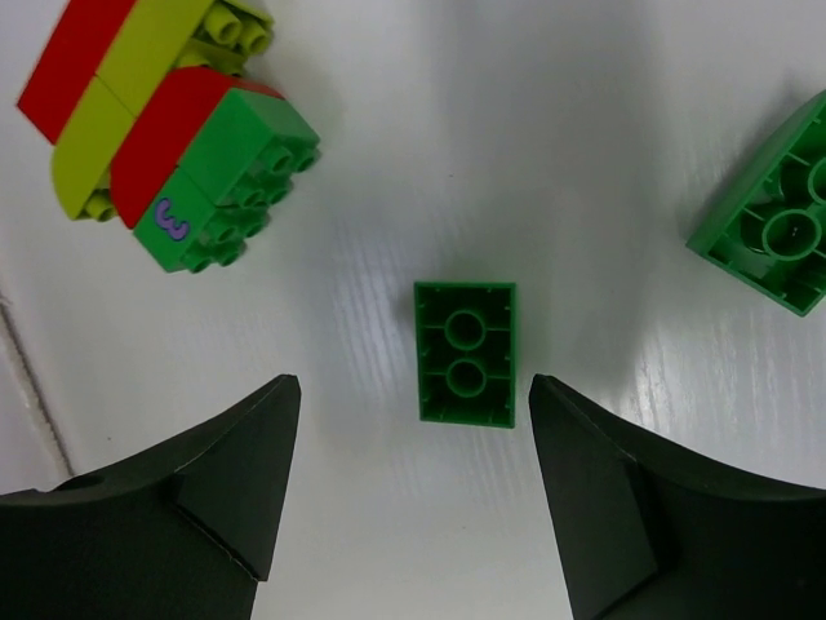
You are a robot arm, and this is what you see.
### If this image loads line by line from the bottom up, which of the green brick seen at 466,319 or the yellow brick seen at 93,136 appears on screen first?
the green brick

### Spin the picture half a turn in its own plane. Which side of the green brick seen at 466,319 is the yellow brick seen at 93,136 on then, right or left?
right

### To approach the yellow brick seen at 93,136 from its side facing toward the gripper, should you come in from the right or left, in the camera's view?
right

